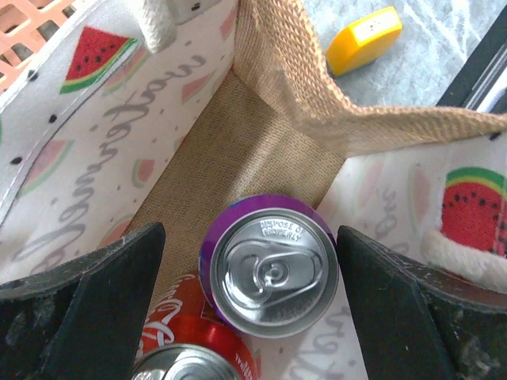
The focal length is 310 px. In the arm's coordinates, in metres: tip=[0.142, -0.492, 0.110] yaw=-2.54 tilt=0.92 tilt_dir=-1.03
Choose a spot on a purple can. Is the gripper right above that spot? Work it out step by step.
Purple can: pixel (269, 265)
Going straight down, the gripper lands at: (255, 231)
Gap right in the picture ≈ 0.005 m
Gap up in the picture ≈ -0.013 m
Picture right, in the arm's axes = (cos(yaw), sin(yaw)) = (cos(-2.54), sin(-2.54)) = (-0.824, -0.566)
Picture up, in the arm's axes = (-sin(yaw), cos(yaw)) = (0.566, -0.824)
Move = gap right × picture right + gap up × picture up = 0.005 × (-0.824, -0.566) + (-0.013) × (0.566, -0.824) = (-0.011, 0.008) m
Target = tip + move = (0.142, -0.492) + (-0.011, 0.008) = (0.131, -0.484) m
Length of the move = √((-0.011)² + 0.008²) = 0.014 m
Lined up (within 0.02 m)? 0.014 < 0.02, so yes
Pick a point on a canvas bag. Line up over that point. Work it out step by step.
Canvas bag: pixel (238, 135)
Going straight down, the gripper lands at: (255, 231)
Gap right in the picture ≈ -0.006 m
Gap up in the picture ≈ 0.067 m
Picture right, in the arm's axes = (cos(yaw), sin(yaw)) = (cos(-2.54), sin(-2.54)) = (-0.824, -0.566)
Picture up, in the arm's axes = (-sin(yaw), cos(yaw)) = (0.566, -0.824)
Move = gap right × picture right + gap up × picture up = -0.006 × (-0.824, -0.566) + 0.067 × (0.566, -0.824) = (0.043, -0.052) m
Target = tip + move = (0.142, -0.492) + (0.043, -0.052) = (0.185, -0.544) m
Length of the move = √(0.043² + (-0.052)²) = 0.067 m
Lined up already (within 0.02 m)? 0.067 ≥ 0.02, so no
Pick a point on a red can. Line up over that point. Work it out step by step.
Red can: pixel (187, 348)
Going straight down, the gripper lands at: (255, 231)
Gap right in the picture ≈ -0.029 m
Gap up in the picture ≈ -0.046 m
Picture right, in the arm's axes = (cos(yaw), sin(yaw)) = (cos(-2.54), sin(-2.54)) = (-0.824, -0.566)
Picture up, in the arm's axes = (-sin(yaw), cos(yaw)) = (0.566, -0.824)
Move = gap right × picture right + gap up × picture up = -0.029 × (-0.824, -0.566) + (-0.046) × (0.566, -0.824) = (-0.002, 0.054) m
Target = tip + move = (0.142, -0.492) + (-0.002, 0.054) = (0.140, -0.438) m
Length of the move = √((-0.002)² + 0.054²) = 0.054 m
Lined up already (within 0.02 m)? 0.054 ≥ 0.02, so no
